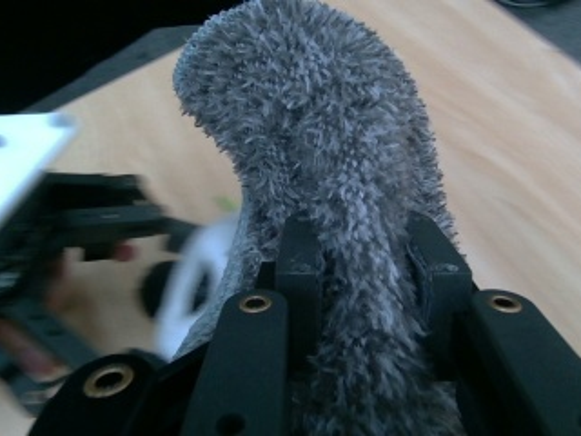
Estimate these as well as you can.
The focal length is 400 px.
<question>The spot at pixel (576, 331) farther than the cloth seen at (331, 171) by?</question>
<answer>Around 13.6 cm, I think.</answer>
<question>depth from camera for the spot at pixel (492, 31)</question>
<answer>Its depth is about 34.1 cm.</answer>
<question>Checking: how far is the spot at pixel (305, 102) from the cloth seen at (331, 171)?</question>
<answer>Somewhere around 1.8 cm.</answer>
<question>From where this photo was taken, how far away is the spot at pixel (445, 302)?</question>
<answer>It's roughly 7.3 cm from the lens.</answer>
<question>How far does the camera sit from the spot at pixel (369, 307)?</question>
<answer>Estimated at 7.7 cm.</answer>
